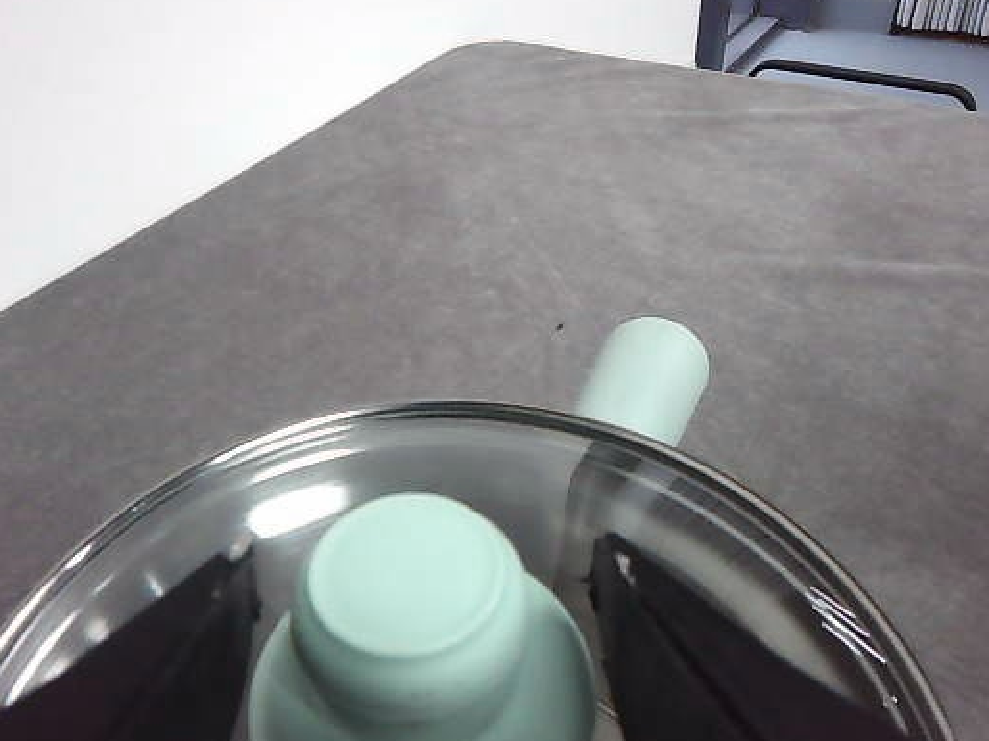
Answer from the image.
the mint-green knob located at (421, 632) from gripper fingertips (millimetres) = 16
